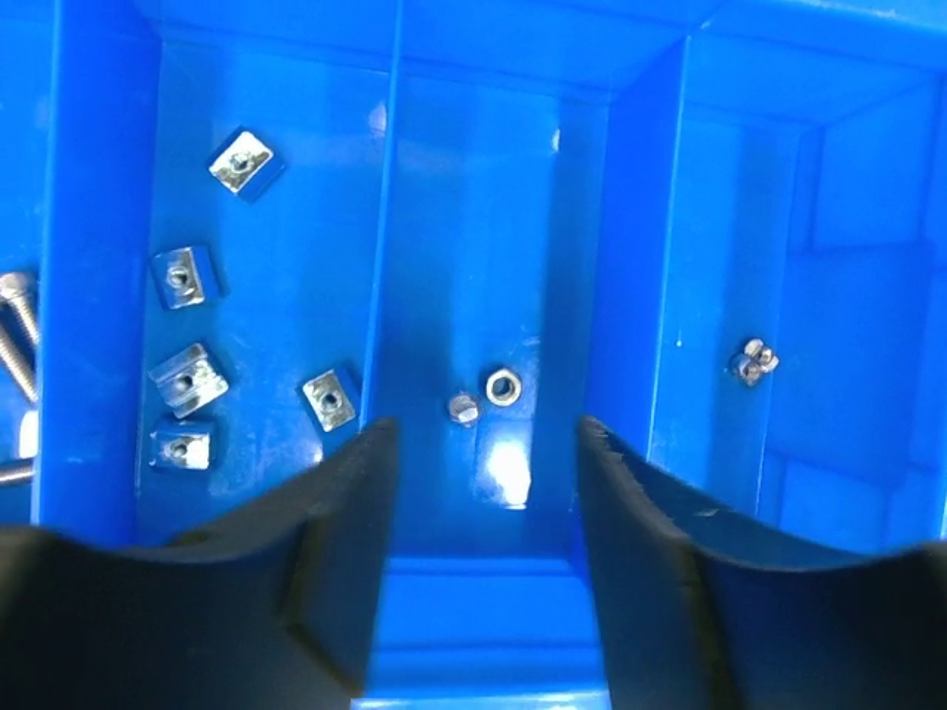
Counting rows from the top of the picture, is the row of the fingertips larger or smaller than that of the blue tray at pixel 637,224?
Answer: larger
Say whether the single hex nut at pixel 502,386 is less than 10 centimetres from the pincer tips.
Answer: yep
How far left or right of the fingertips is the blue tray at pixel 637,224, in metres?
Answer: right: 0.049 metres
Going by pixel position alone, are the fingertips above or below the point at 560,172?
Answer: below
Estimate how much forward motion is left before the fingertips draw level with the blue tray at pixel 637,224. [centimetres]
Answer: roughly 7.3 centimetres
